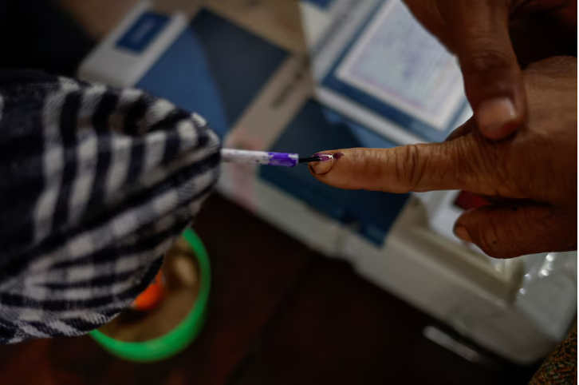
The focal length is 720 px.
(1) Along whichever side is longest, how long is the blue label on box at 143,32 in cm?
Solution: approximately 5.1 cm
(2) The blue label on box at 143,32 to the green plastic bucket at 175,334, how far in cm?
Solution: approximately 28.7 cm
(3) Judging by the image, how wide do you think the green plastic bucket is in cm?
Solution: approximately 10.4 cm
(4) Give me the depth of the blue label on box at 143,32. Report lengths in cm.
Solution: approximately 68.3 cm
